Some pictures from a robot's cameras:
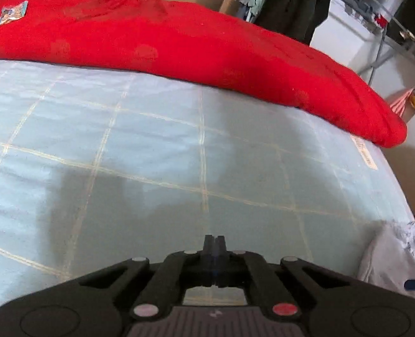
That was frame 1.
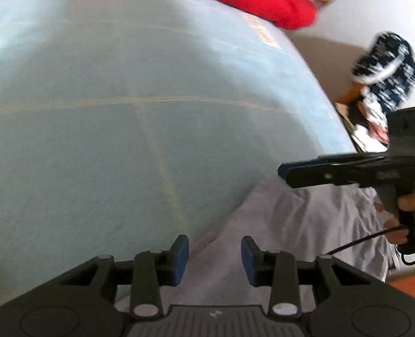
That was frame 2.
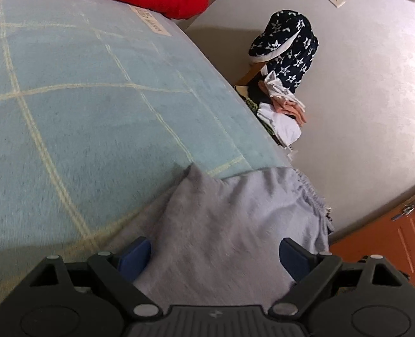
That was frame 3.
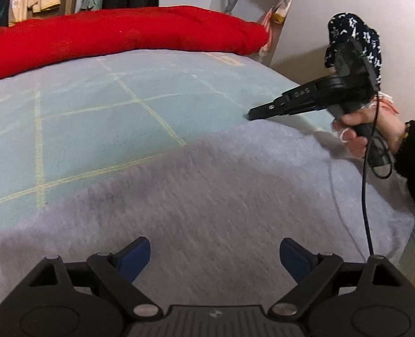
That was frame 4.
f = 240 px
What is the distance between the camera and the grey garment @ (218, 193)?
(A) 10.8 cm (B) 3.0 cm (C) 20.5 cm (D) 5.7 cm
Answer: C
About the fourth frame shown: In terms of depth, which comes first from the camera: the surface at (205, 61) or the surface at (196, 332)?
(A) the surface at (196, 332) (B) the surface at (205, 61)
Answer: A
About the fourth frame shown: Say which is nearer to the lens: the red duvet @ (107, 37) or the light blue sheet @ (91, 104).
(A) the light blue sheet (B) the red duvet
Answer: A
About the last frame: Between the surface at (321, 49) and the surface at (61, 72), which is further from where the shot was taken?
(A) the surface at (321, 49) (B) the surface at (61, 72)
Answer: A
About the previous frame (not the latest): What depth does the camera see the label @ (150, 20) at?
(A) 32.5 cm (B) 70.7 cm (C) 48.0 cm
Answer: C
